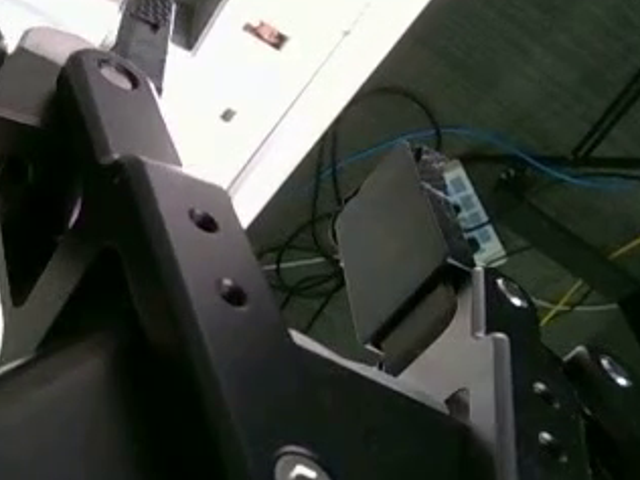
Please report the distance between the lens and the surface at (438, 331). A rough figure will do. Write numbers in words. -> five inches
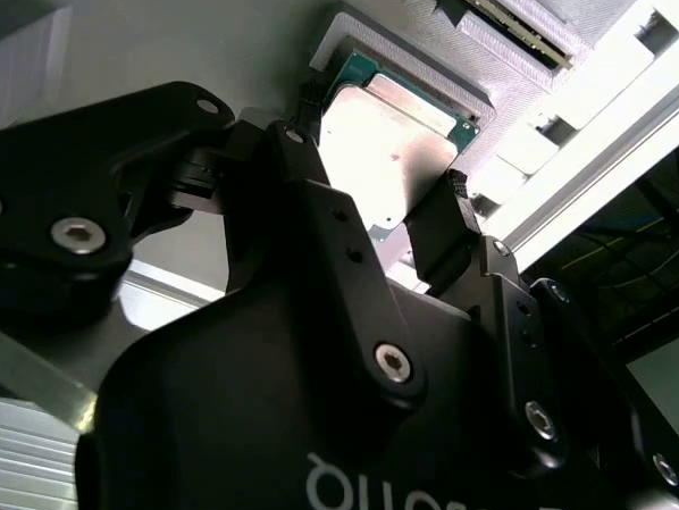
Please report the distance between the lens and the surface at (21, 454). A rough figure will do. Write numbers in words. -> fourteen inches
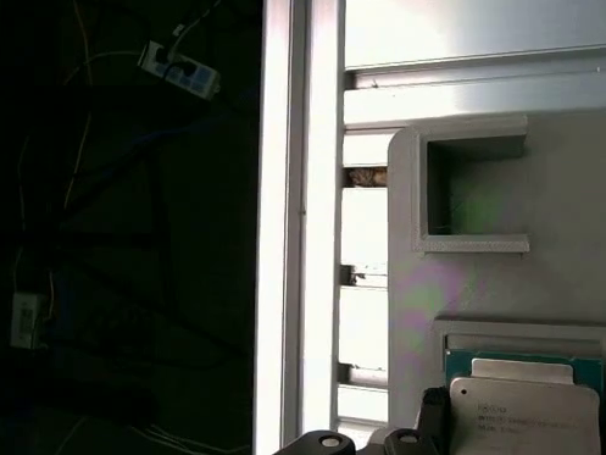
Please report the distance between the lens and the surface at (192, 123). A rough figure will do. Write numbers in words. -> forty-four inches
